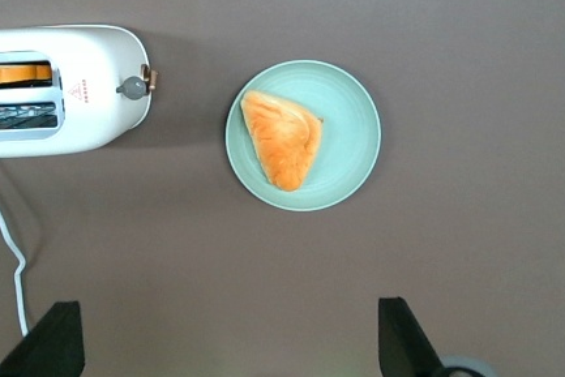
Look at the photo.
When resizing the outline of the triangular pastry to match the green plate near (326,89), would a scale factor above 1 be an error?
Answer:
No
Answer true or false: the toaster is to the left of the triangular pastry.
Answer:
True
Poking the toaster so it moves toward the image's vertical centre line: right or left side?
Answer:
Left
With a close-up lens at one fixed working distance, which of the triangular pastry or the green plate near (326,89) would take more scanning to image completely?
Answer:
The green plate
